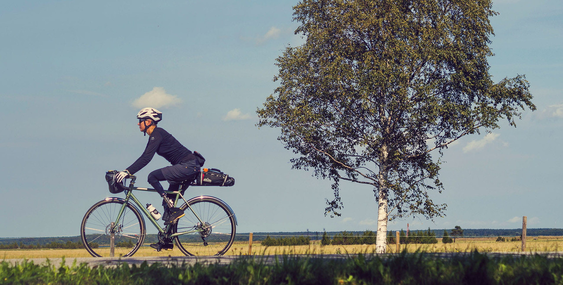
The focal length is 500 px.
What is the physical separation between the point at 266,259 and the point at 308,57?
18818mm

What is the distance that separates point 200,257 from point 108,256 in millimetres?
2534

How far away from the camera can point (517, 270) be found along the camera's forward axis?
15.3 feet

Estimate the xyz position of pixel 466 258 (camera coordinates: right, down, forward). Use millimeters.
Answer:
(1919, 1197, 5133)

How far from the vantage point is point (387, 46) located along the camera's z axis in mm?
21641

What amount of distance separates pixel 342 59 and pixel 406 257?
58.7 feet

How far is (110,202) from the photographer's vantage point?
8031 mm

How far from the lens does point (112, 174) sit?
309 inches

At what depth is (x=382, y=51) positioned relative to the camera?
71.2 ft

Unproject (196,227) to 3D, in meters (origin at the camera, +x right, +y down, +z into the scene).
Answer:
(-1.40, 1.41, 8.20)

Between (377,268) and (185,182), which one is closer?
(377,268)

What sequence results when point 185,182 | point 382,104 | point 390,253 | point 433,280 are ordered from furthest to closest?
point 382,104, point 185,182, point 390,253, point 433,280

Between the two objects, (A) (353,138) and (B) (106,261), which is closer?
(B) (106,261)

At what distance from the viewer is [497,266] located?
15.5ft

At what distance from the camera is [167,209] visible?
8.11m

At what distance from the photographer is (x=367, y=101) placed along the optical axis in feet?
69.1

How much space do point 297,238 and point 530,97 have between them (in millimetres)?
18411

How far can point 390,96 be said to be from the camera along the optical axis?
2084 cm

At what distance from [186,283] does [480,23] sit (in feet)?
70.6

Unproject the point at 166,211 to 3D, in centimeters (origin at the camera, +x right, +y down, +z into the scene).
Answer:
(-189, 112, 811)

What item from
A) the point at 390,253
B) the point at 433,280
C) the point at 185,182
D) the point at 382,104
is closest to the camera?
the point at 433,280

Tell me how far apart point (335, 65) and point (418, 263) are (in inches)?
675

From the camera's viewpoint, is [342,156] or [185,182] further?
[342,156]
